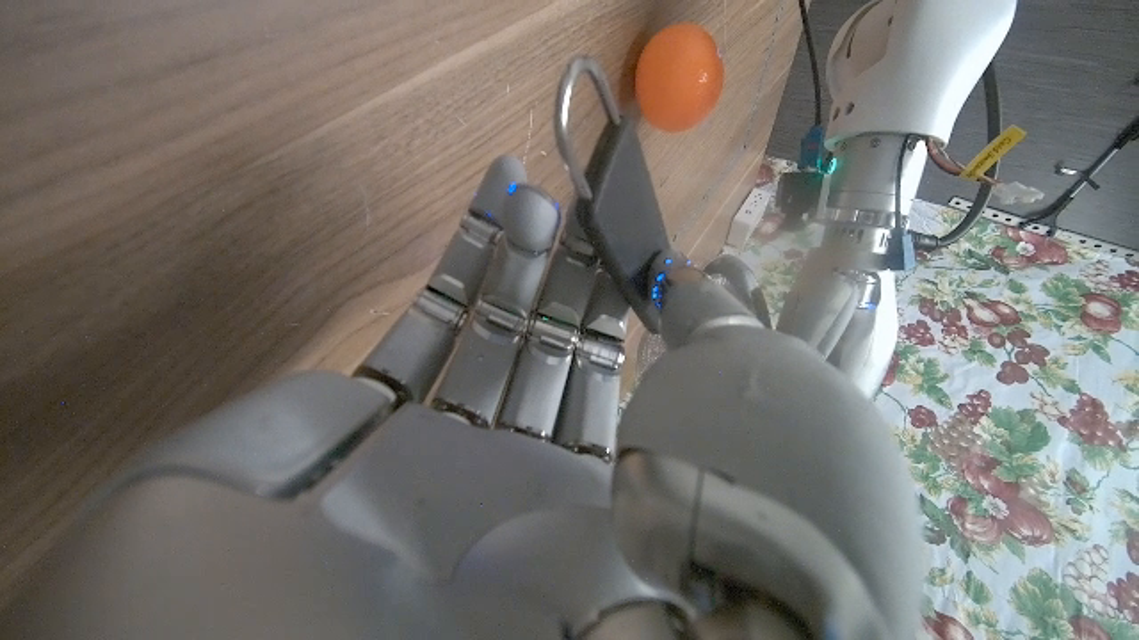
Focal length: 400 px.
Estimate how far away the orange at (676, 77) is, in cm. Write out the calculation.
Actual size ≈ 6.9 cm
Edges: (634, 77), (723, 77)
Size in the image = 723 − 634 = 89 px
Distance = focal length × actual size / size in the image = 400 × 6.9 / 89 = 31.0 cm
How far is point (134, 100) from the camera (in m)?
0.122
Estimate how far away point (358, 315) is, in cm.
21.6
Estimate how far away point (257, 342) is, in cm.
17.9
